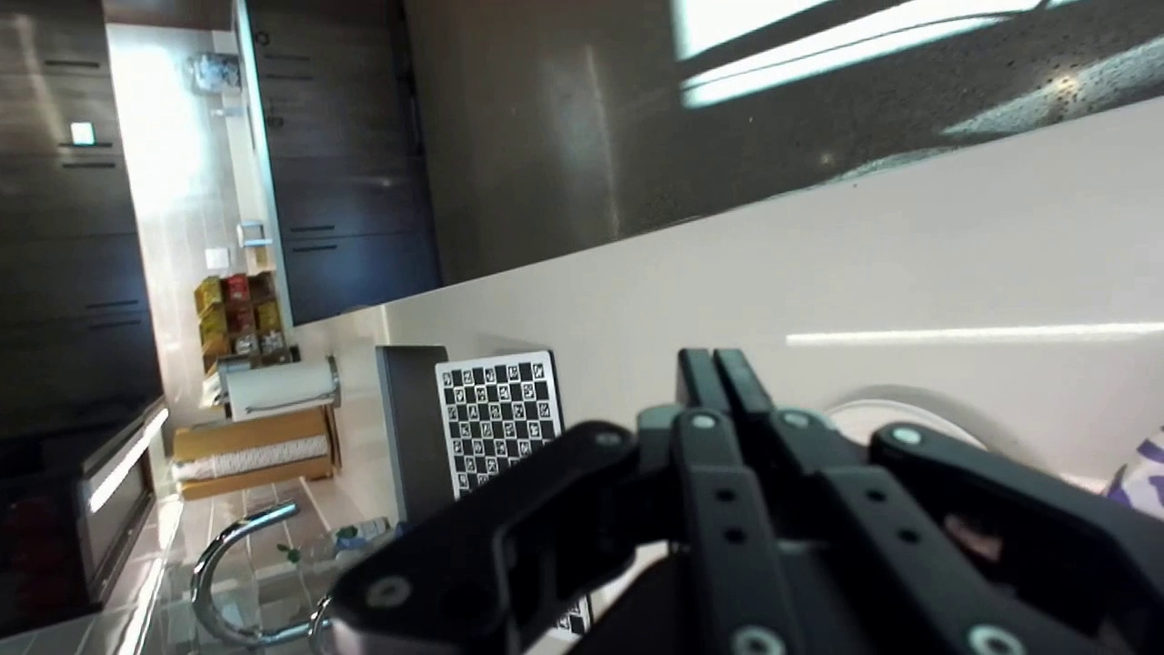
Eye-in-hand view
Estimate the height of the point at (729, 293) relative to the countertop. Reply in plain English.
Measured up from the countertop, the point at (729, 293) is at 0 mm.
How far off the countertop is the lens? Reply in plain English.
The camera is 285 mm above the countertop.
